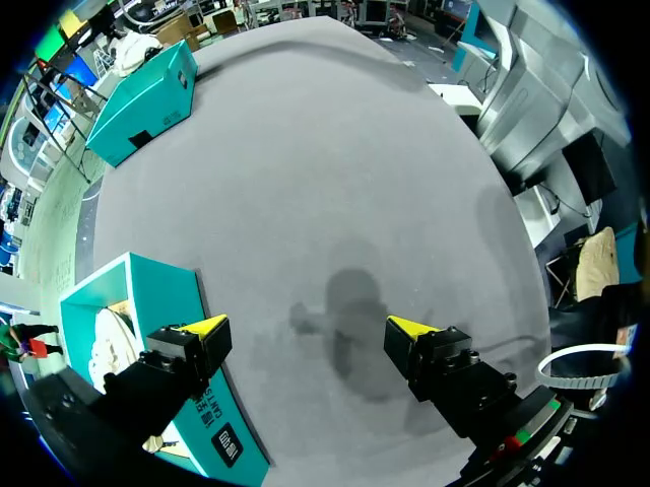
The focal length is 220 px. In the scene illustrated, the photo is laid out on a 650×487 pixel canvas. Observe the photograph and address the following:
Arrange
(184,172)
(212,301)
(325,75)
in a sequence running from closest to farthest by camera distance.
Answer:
(212,301), (184,172), (325,75)

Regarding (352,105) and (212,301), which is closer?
(212,301)

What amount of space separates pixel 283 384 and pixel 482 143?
2.996 ft

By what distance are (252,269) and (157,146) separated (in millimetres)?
421

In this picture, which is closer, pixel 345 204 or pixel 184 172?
pixel 345 204

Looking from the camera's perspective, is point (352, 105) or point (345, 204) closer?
point (345, 204)

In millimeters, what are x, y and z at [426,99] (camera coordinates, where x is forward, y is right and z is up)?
(377, 255, 338)

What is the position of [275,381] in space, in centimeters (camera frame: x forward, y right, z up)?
(25.5, -6.0, -19.7)

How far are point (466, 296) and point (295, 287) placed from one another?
0.27 meters

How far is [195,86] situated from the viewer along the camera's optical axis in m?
0.45

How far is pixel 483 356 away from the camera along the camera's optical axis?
0.786 ft

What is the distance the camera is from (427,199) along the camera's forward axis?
31.3 centimetres

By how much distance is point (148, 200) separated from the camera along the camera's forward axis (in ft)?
1.13

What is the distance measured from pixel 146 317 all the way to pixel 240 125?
0.39m

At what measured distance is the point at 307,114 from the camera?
0.37 m

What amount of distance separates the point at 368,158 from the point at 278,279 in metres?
0.24

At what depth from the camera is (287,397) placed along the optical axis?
24.8 cm

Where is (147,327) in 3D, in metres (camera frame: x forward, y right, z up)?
(0.158, -0.177, -0.088)

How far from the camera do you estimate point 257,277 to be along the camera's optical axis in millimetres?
295

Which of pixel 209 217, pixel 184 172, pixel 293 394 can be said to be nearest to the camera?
pixel 293 394

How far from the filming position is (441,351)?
0.07 meters

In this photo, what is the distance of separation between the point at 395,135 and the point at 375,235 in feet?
0.68

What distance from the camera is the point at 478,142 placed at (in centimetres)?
34.2
